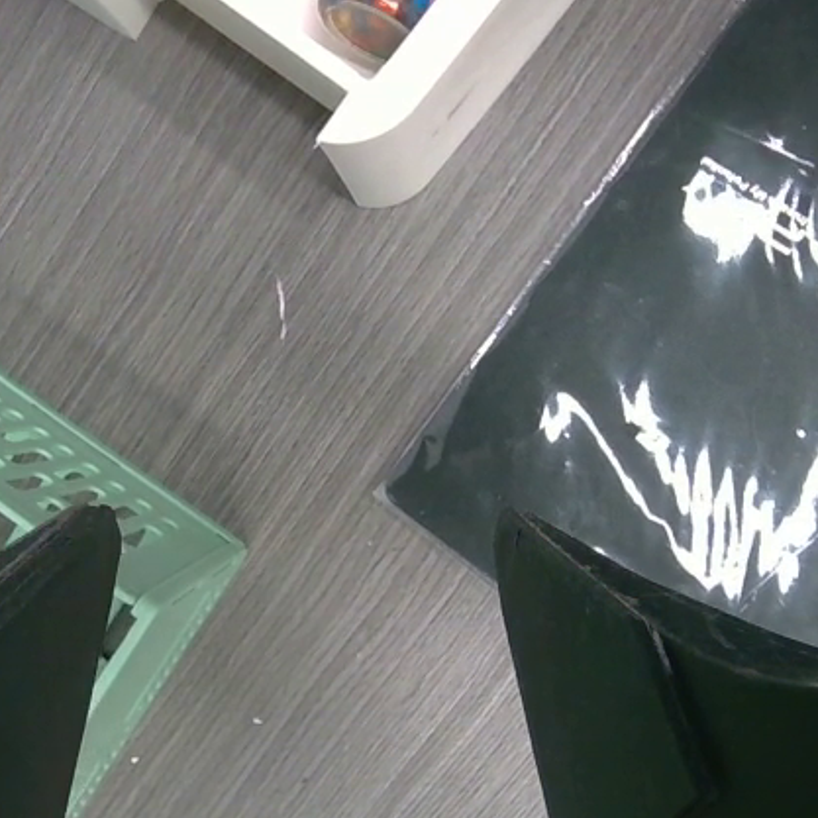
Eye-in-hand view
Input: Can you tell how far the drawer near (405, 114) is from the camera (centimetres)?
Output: Its depth is about 20.5cm.
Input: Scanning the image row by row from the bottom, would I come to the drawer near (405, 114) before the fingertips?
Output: No.
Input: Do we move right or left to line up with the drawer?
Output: Right, I think.
